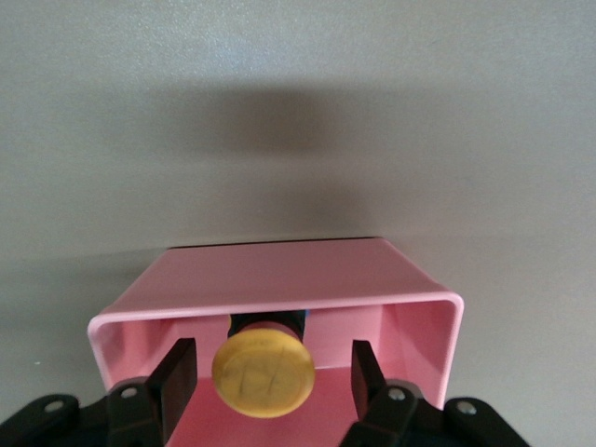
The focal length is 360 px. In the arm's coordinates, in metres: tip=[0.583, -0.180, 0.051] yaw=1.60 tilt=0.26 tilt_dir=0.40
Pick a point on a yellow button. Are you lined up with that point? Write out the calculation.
Yellow button: at (263, 375)
Spot straight below the gripper: (276, 356)
Error right in the image ≈ -0.006 m
Error up in the image ≈ 0.016 m (measured in the arm's xy plane; from this camera angle, the point appears below the landing spot)
Image right, in the arm's axes = (cos(yaw), sin(yaw)) = (cos(1.60), sin(1.60)) = (-0.029, 1.000)
Image up, in the arm's axes = (-sin(yaw), cos(yaw)) = (-1.000, -0.029)
Move = error right · image right + error up · image up = -0.006 · (-0.029, 1.000) + 0.016 · (-1.000, -0.029) = (-0.016, -0.006) m
Goal = tip + move = (0.583, -0.180) + (-0.016, -0.006) = (0.567, -0.186) m
Distance to move = √((-0.016)² + (-0.006)²) = 0.017 m
Lined up (within 0.02 m)? 0.017 < 0.02, so yes
